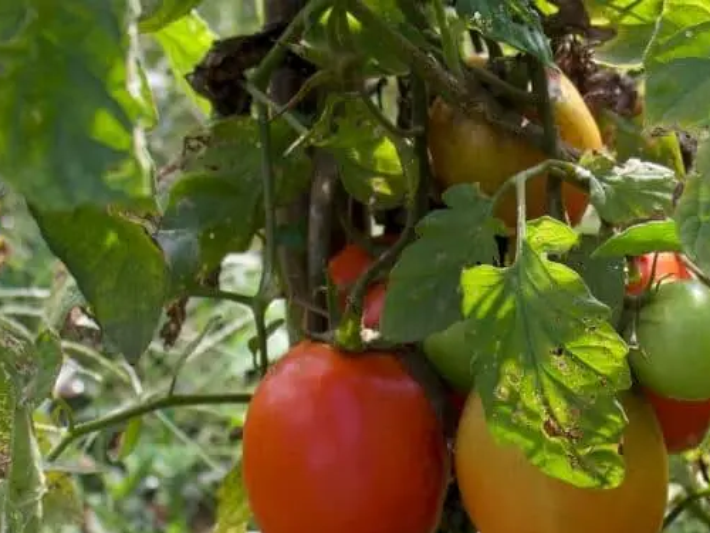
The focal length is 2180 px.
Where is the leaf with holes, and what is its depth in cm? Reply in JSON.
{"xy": [548, 365], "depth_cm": 54.6}
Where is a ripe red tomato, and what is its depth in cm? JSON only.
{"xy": [344, 468], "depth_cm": 59.0}
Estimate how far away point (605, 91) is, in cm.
66.8
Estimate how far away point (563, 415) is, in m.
0.547
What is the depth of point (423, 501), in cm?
60.0
